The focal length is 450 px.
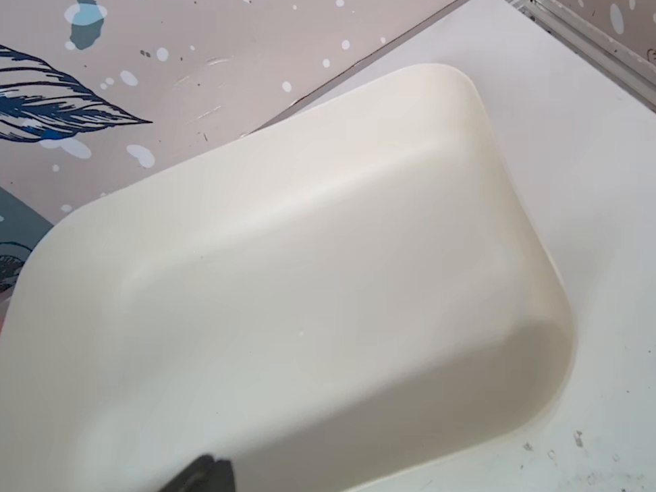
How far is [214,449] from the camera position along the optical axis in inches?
13.75

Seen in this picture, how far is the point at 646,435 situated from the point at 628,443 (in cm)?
1.0

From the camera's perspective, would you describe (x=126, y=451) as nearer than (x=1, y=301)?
Yes

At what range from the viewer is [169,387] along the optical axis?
0.393 m

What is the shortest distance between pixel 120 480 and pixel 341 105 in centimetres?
29.4

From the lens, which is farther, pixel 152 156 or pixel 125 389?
pixel 152 156

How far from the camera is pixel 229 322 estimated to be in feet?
1.303

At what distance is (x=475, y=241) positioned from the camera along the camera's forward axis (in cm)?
32.8

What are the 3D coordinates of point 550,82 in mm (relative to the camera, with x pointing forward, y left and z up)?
(365, -197, 137)

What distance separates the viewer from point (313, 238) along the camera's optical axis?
39.9 cm

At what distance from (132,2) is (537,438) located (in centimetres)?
47.6

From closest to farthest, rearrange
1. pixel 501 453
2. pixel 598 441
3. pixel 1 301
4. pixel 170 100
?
pixel 598 441, pixel 501 453, pixel 170 100, pixel 1 301

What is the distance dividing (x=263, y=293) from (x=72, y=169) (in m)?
0.269

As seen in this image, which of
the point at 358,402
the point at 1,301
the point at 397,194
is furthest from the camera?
the point at 1,301

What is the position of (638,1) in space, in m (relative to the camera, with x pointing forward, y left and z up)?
(0.352, -0.283, 0.211)

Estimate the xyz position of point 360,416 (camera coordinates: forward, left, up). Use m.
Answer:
(0.309, -0.025, -0.104)

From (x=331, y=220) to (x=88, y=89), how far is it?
272 millimetres

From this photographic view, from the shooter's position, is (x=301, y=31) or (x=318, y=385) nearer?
(x=318, y=385)

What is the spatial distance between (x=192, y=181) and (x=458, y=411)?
25.9cm

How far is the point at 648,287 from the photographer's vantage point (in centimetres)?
25.5

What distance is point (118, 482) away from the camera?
374mm

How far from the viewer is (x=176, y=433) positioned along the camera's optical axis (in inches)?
14.57

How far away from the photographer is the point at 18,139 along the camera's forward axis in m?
0.511
